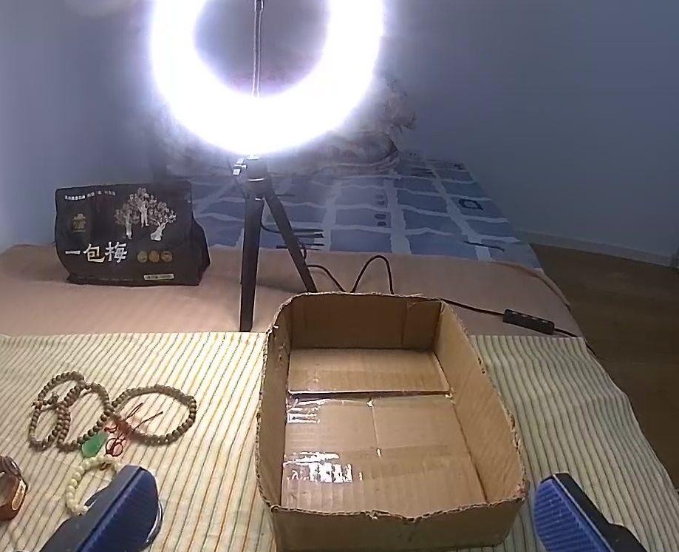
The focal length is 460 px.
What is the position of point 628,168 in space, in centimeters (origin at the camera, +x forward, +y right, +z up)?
(167.1, 125.5, 51.5)

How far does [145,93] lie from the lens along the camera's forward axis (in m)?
1.226

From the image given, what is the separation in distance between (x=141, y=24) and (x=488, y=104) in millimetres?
1283

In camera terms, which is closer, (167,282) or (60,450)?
(60,450)

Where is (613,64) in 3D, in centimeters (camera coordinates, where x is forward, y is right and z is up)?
(149.2, 111.8, 92.4)

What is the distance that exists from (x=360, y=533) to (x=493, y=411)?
0.151 meters

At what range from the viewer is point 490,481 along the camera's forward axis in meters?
0.306

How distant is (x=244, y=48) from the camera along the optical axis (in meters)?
0.459

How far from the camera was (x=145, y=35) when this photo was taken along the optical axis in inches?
45.46

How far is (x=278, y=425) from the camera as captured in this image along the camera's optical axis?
1.149 feet

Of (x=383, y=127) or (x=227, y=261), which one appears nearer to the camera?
(x=227, y=261)

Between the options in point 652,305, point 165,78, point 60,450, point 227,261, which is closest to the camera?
point 60,450

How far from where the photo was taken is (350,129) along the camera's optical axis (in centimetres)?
125.4

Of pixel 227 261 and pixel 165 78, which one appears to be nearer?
pixel 165 78

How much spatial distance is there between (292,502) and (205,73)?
1.481ft

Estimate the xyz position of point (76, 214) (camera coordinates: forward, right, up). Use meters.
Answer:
(0.604, -0.396, 0.104)

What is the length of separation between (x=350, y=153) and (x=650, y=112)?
138.2 centimetres

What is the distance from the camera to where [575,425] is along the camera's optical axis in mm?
380

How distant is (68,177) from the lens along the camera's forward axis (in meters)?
0.919

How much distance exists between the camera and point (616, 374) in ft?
3.388

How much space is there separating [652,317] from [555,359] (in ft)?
3.960

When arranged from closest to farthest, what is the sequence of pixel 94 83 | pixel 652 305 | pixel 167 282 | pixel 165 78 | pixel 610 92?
pixel 165 78, pixel 167 282, pixel 94 83, pixel 652 305, pixel 610 92

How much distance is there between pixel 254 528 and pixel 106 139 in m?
1.107
